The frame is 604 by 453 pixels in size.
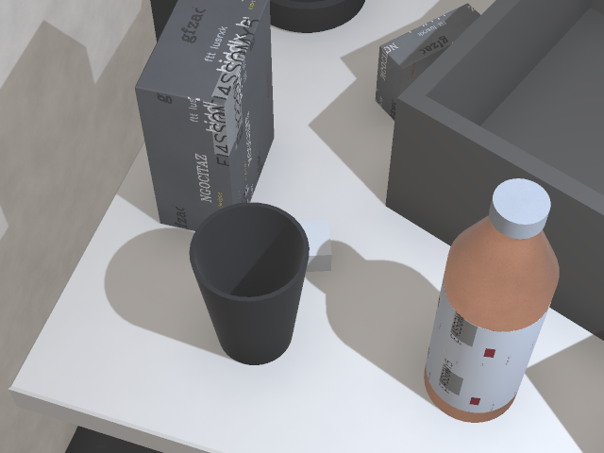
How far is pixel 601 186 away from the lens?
0.795 metres

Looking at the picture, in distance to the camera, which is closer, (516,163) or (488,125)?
(516,163)

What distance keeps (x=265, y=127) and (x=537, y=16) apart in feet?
0.746

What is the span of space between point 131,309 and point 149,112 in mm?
147

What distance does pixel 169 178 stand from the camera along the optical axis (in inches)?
28.64

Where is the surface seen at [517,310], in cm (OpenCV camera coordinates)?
(11.8, 4.6, 56.9)

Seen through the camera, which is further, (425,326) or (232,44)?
(425,326)

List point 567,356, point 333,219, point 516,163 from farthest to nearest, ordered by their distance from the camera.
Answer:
point 333,219
point 567,356
point 516,163

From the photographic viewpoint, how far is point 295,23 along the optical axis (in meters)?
0.883

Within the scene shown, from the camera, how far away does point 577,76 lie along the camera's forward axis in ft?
2.828

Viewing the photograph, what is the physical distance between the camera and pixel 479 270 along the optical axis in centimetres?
56.5

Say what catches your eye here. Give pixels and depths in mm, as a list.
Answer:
- box (208, 108): 654 mm
- cup (251, 267): 706 mm

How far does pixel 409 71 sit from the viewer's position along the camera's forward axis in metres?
0.792

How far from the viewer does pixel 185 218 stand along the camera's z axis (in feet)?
2.502

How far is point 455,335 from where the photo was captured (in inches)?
24.06

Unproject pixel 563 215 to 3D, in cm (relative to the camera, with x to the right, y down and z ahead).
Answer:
(16.6, -0.7, 65.8)

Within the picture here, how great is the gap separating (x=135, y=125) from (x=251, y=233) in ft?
2.136

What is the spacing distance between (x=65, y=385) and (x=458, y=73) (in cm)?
34.4
